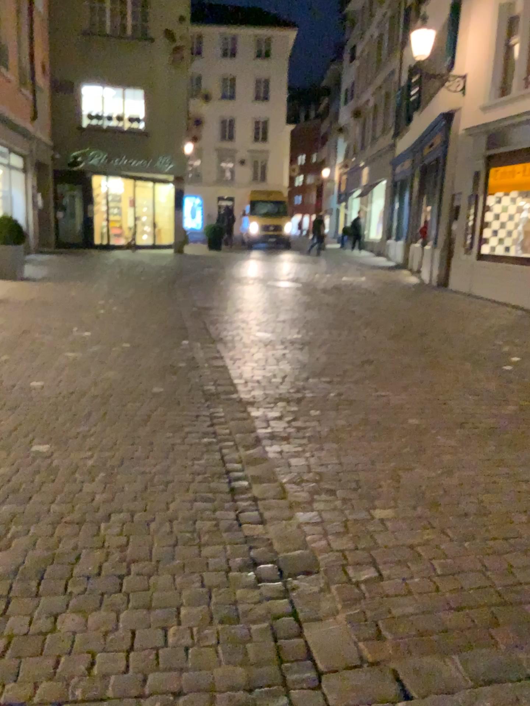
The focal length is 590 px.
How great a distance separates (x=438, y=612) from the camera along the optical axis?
6.68 ft

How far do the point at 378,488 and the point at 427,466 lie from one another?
17.0 inches

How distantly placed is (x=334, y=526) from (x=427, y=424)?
5.01 feet

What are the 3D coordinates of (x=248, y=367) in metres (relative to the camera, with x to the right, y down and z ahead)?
(-0.13, 0.18, 4.98)

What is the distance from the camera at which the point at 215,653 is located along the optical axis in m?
1.80

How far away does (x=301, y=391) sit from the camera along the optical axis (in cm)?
444

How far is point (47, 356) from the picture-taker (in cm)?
486

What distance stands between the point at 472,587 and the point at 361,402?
2.13m

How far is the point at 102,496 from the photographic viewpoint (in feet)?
8.83

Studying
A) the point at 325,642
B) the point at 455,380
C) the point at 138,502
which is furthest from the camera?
the point at 455,380

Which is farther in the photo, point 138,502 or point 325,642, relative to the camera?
point 138,502

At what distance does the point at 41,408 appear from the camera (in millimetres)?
3734

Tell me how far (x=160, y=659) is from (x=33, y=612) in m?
0.47

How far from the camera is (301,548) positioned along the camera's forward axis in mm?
2404

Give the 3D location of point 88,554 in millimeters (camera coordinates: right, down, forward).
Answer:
(-667, 795, 2240)

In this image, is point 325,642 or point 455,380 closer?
point 325,642

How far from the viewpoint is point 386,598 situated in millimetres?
2104

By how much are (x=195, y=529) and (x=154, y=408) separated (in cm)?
153

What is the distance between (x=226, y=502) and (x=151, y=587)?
2.37 feet

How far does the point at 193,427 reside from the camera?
3646 mm

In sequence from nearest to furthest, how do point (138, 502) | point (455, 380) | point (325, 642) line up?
1. point (325, 642)
2. point (138, 502)
3. point (455, 380)

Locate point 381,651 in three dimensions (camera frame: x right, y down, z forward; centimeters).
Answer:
(37, 96, 185)
